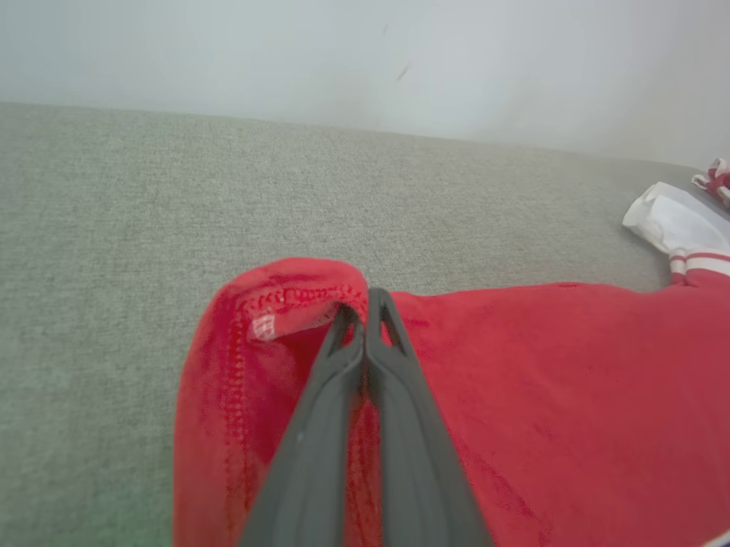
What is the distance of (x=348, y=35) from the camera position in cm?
36.4

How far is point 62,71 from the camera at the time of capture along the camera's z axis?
302 millimetres

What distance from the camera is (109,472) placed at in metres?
0.092

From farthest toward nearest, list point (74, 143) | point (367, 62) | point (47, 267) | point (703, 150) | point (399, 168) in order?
point (703, 150), point (367, 62), point (399, 168), point (74, 143), point (47, 267)

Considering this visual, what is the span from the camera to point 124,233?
0.148 meters

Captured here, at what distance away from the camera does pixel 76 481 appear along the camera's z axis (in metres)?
0.088

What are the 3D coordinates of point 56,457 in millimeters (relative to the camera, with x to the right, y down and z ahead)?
(-81, 49, 90)

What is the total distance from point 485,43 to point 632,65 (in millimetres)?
246

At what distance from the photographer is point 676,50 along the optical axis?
19.79 inches

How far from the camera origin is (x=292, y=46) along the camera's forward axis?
13.91 inches

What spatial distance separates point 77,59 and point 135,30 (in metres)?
0.055

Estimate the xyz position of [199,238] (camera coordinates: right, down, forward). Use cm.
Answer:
(-7.0, -1.5, 15.7)

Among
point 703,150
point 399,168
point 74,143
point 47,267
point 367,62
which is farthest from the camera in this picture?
point 703,150

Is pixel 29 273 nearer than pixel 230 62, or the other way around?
pixel 29 273

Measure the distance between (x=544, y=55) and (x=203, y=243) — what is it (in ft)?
1.574

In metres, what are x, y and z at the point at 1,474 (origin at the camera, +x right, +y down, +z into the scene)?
(-0.092, 0.051, 0.084)

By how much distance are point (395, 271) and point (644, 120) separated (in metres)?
0.638

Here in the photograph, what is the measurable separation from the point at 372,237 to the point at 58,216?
0.136 metres

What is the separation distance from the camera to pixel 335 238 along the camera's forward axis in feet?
0.593

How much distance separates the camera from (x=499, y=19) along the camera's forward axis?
40.0 centimetres

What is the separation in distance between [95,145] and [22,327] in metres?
0.118

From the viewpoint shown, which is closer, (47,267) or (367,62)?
(47,267)

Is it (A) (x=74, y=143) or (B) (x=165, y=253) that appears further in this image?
(A) (x=74, y=143)
